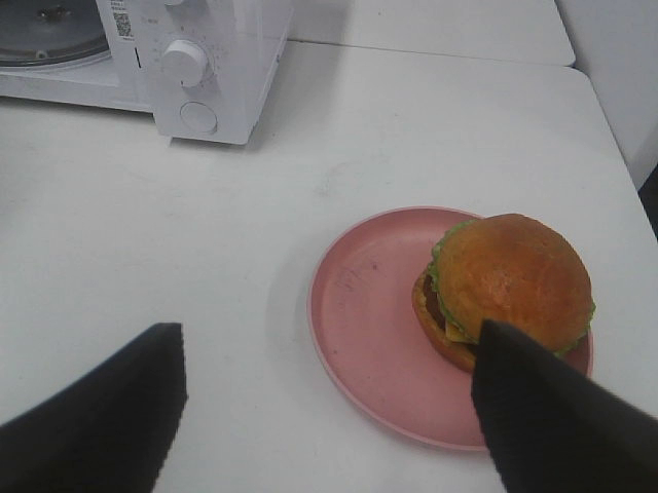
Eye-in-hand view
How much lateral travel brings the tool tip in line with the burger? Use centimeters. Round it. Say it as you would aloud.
right twelve centimetres

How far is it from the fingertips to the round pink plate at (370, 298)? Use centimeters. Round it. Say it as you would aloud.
thirty centimetres

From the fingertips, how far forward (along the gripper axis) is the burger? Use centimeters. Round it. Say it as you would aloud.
nineteen centimetres

